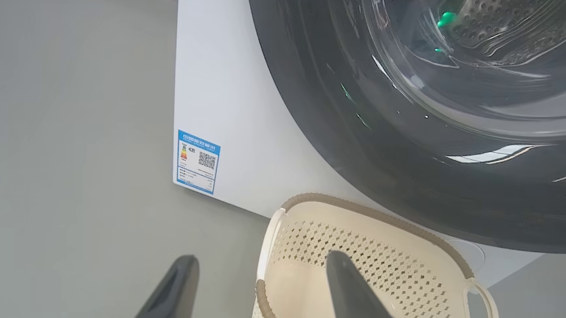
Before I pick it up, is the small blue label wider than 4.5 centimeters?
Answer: Yes
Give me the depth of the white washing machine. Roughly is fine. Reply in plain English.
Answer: From where the picture was taken, the white washing machine is about 39 centimeters away.
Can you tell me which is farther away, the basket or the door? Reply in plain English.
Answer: Between the basket and the door, the one lying at greater depth is the basket.
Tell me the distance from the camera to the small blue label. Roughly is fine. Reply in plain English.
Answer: The camera sees the small blue label at a depth of 47 centimeters.
